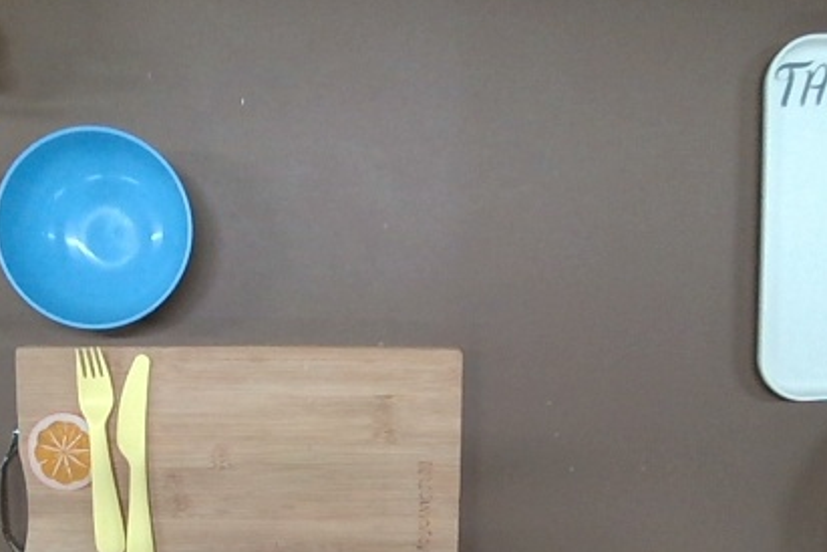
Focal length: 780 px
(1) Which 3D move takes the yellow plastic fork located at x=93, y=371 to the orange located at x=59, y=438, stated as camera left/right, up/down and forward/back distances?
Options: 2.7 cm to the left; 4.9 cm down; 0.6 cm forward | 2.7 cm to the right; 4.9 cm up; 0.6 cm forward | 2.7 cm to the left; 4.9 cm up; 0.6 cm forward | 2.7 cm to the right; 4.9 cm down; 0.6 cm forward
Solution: 2.7 cm to the left; 4.9 cm down; 0.6 cm forward
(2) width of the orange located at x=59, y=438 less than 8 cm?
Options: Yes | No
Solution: Yes
